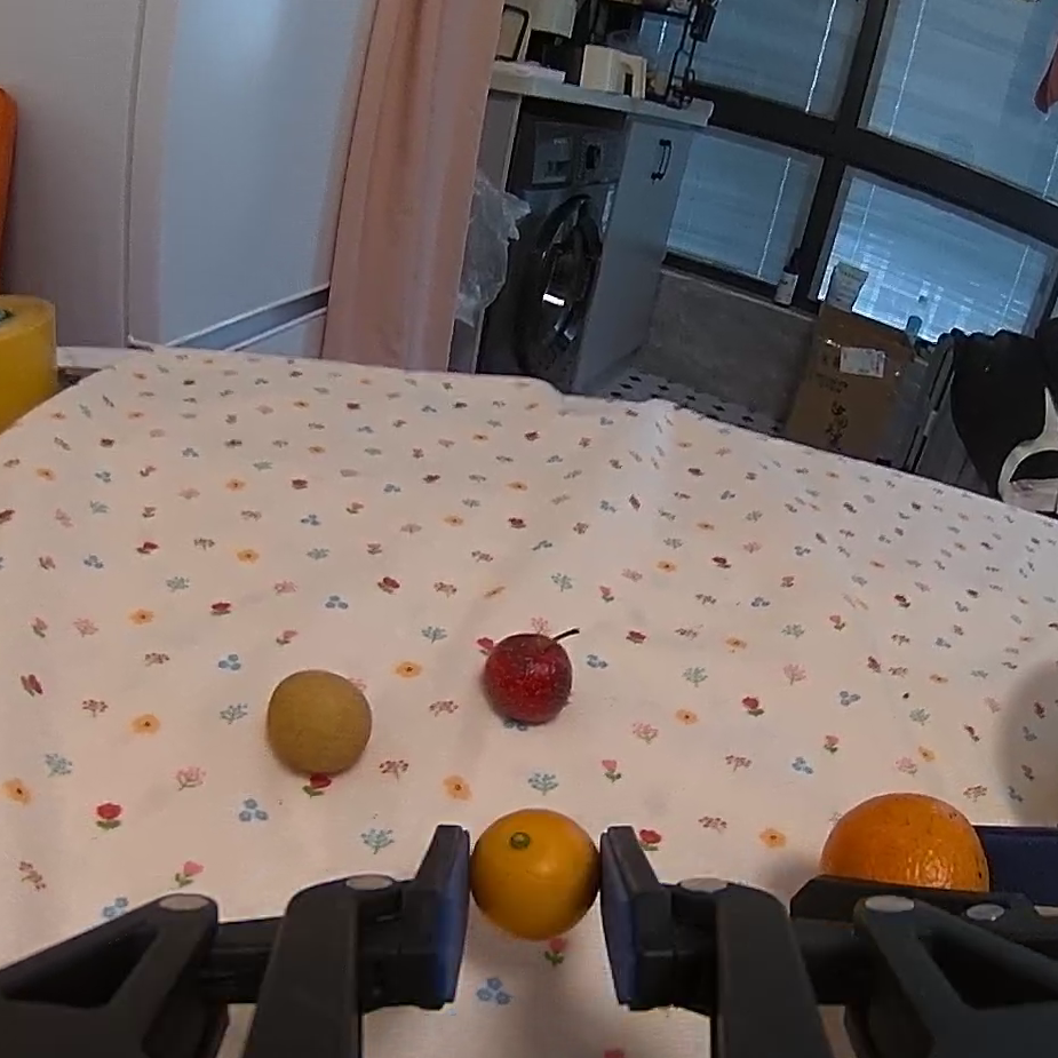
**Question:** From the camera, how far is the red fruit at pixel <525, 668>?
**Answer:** 23.8 cm

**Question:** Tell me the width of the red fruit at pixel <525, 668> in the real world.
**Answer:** 2.5 cm

